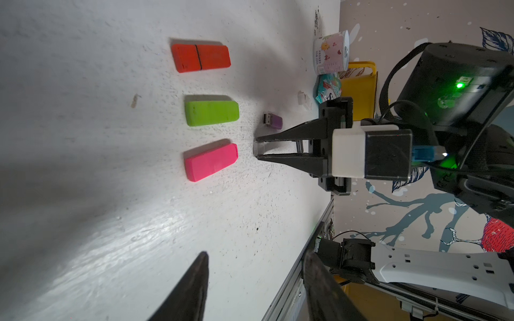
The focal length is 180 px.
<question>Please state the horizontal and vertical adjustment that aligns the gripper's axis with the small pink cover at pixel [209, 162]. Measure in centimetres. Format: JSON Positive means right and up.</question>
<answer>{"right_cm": -3.9, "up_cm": 1.6}</answer>
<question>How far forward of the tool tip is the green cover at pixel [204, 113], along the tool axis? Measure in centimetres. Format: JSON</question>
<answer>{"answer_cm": 8.0}</answer>
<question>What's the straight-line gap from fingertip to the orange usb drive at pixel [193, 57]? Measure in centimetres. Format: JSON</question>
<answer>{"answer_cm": 13.2}</answer>
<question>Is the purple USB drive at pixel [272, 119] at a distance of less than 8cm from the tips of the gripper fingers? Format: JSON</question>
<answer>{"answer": false}</answer>
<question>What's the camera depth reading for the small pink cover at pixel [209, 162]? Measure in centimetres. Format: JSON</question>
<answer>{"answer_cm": 15.1}</answer>
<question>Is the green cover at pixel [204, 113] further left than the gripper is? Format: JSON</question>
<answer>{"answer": true}</answer>
